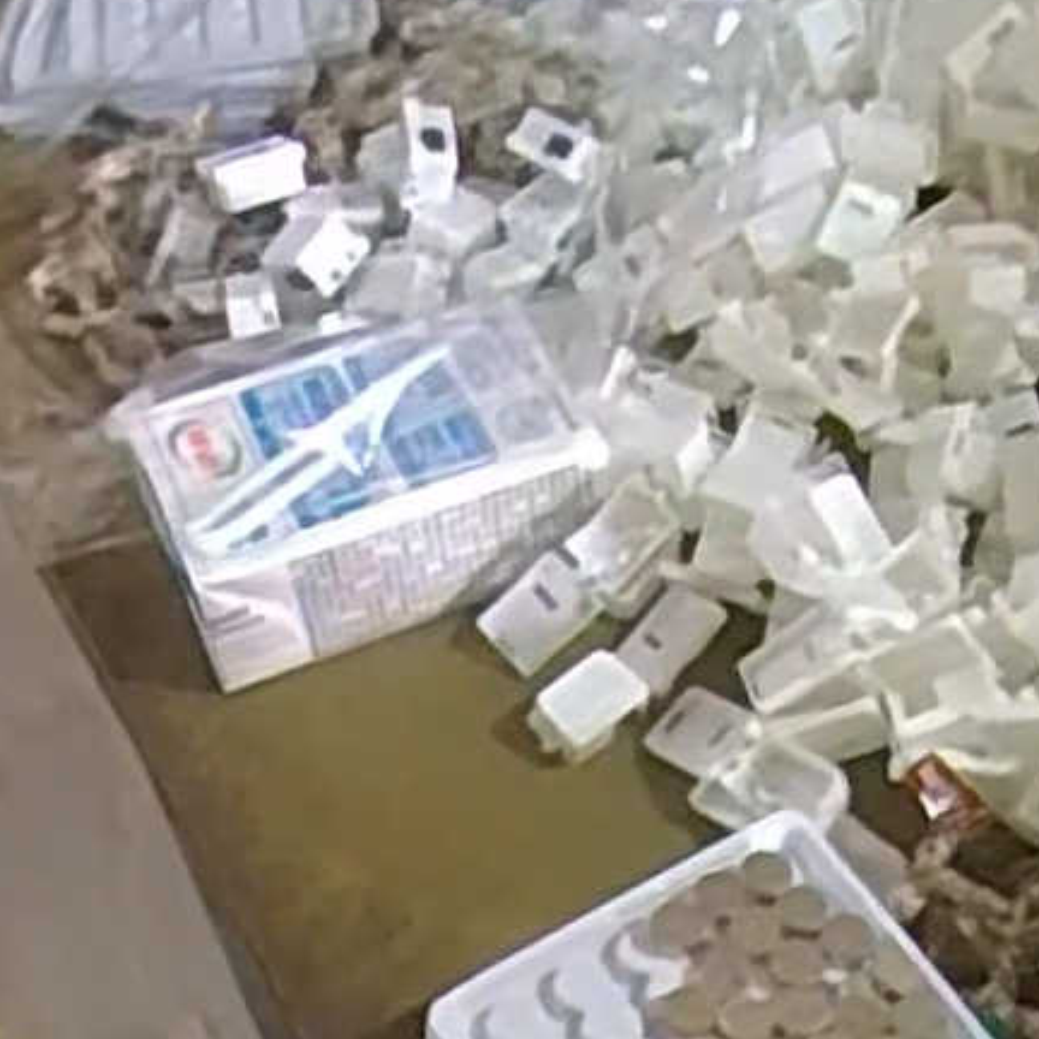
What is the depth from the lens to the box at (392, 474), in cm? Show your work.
Edge pixels: (167, 554), (577, 400)
Real size parallel to the image plane ≈ 11.1 cm
Apparent size = √((577 − 167)² + (554 − 400)²) = 438 px
Focal length ≈ 1900 px
Distance = focal length × real size ÷ apparent size = 1900 × 11.1 ÷ 438 = 48.2 cm
